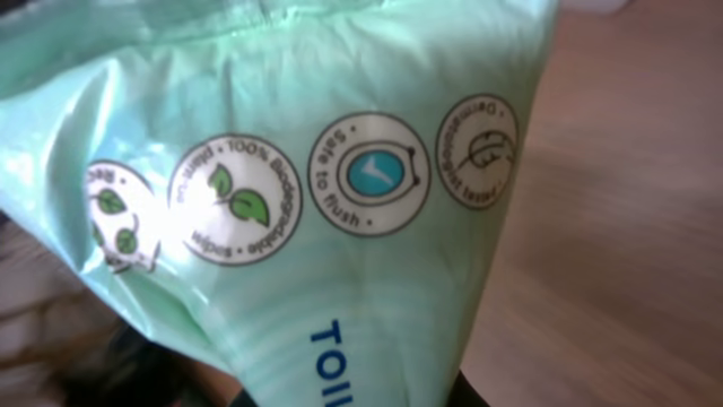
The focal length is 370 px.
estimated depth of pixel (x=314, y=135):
0.06 meters.
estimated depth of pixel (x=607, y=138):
0.28 meters.
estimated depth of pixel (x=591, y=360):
0.28 meters.
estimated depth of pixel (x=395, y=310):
0.07 meters.
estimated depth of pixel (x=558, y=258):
0.30 meters.
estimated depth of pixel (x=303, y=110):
0.07 meters.
